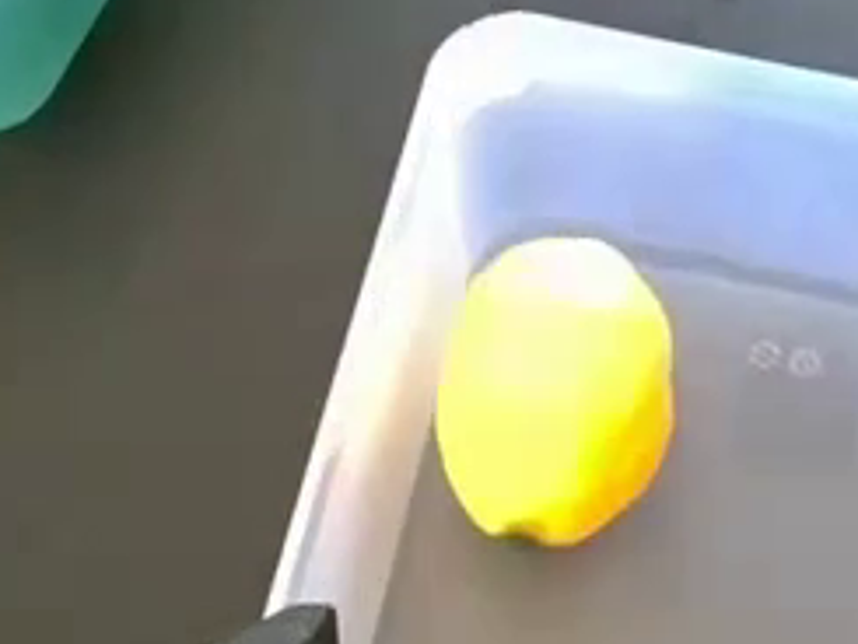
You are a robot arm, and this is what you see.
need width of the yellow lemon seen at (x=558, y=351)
4.7 cm, roughly.

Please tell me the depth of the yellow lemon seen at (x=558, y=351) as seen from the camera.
That's 22.2 cm.

